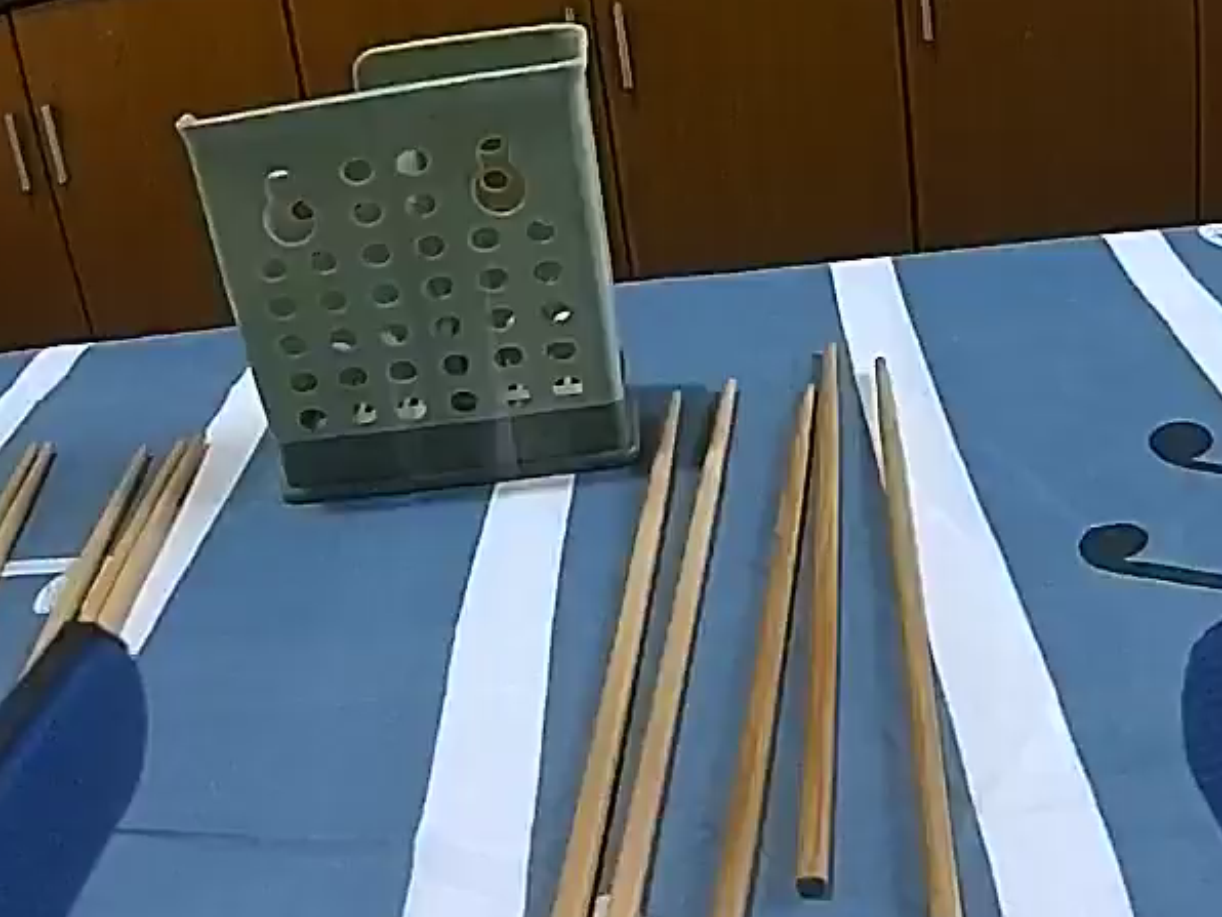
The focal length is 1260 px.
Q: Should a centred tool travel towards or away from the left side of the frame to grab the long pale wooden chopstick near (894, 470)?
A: away from
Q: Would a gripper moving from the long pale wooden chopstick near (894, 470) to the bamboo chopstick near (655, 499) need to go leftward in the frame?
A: yes
